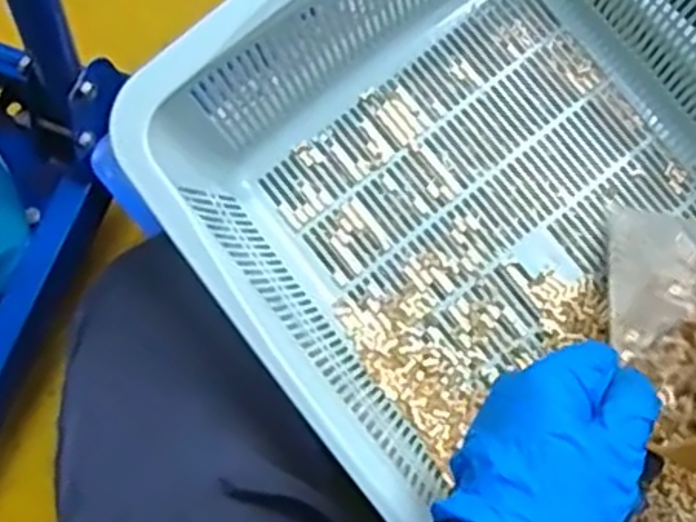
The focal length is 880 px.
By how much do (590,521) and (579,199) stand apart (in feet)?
0.847

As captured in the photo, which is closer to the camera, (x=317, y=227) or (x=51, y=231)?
(x=317, y=227)

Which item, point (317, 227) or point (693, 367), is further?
point (317, 227)

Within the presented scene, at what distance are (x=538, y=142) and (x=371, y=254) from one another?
5.05 inches

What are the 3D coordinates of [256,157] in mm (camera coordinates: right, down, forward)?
(-57, -65, 558)

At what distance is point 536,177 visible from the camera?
552 millimetres

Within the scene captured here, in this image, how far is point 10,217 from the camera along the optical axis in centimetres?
67.1

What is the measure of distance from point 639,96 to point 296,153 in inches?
8.79

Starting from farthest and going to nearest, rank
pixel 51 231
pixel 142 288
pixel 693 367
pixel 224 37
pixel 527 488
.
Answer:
pixel 51 231, pixel 142 288, pixel 224 37, pixel 693 367, pixel 527 488

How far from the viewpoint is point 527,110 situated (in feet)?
1.853

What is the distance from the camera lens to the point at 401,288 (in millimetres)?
547

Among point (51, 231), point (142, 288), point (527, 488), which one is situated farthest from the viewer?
point (51, 231)

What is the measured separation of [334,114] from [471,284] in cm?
13.9

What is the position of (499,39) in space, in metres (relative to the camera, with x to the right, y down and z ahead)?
(0.099, -0.144, 0.562)

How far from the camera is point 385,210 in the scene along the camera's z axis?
1.826ft

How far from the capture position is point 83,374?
0.532 meters

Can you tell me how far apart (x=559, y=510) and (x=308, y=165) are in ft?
0.972

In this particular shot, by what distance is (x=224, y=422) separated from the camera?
1.578 feet

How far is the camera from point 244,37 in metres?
0.468

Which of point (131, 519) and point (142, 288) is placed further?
point (142, 288)

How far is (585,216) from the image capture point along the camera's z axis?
0.546 meters

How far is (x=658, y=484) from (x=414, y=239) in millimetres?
207

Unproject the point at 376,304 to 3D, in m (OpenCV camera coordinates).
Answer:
(0.019, 0.027, 0.547)
